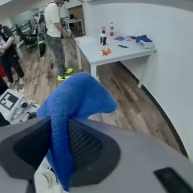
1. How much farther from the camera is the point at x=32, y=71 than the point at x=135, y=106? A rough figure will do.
Approximately 42 centimetres.
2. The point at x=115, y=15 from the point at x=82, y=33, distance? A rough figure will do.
Around 284 centimetres.
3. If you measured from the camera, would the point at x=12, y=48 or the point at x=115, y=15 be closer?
Should be the point at x=12, y=48.
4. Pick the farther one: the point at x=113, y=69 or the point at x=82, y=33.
The point at x=82, y=33 lies farther out.
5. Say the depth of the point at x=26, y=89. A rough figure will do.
It's 166 centimetres away.
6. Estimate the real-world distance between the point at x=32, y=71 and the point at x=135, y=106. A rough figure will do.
It's about 257 centimetres.
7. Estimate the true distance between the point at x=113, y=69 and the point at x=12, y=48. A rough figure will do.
Just about 229 centimetres.
